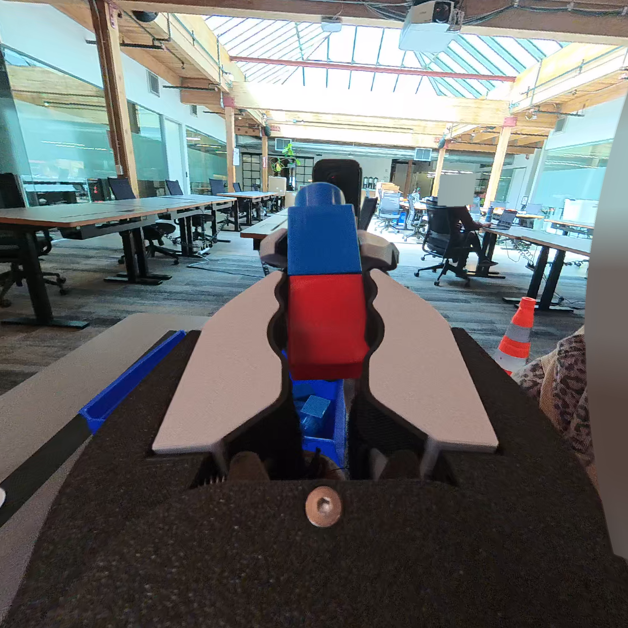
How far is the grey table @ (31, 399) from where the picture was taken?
51.7 cm.

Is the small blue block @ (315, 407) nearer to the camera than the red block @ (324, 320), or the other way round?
The red block.

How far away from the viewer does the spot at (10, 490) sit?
37.4 cm.

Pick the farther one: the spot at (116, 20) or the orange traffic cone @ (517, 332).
The spot at (116, 20).

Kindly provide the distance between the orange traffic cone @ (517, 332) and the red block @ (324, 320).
131.4 cm.

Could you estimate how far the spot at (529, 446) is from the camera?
6.2 cm.

